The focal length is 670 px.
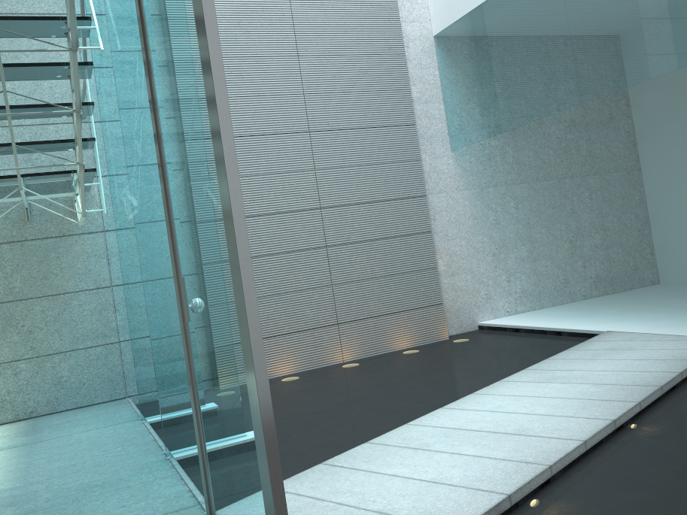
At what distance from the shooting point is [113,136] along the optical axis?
3.40 m

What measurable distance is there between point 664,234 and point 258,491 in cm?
637

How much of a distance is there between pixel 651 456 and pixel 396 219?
11.2 feet

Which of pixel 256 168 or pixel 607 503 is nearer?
pixel 607 503

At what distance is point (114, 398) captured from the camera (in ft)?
15.7

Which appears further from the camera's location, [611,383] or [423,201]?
[423,201]

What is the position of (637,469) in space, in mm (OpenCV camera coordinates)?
(987, 711, 2280)

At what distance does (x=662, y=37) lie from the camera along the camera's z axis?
391 centimetres

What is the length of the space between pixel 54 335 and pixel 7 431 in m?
0.70

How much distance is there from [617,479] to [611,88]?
2895 millimetres

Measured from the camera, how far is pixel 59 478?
2.99 metres

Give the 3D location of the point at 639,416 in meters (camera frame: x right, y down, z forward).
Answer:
(1.25, 0.67, 2.85)

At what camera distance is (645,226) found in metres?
6.95

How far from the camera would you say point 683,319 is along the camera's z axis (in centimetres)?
469

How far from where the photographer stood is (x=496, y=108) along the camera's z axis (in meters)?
5.39

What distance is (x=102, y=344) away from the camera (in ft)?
15.7

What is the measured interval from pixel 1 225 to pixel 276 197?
1.94 meters

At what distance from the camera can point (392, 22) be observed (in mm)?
5665

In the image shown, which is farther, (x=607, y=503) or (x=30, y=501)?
(x=30, y=501)

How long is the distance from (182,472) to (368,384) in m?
1.83

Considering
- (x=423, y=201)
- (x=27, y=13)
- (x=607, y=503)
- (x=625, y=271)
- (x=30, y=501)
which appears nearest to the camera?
(x=607, y=503)

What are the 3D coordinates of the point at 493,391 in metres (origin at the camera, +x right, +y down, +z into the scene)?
(0.76, 0.68, 3.41)

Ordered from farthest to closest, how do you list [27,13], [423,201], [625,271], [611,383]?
[625,271]
[423,201]
[27,13]
[611,383]
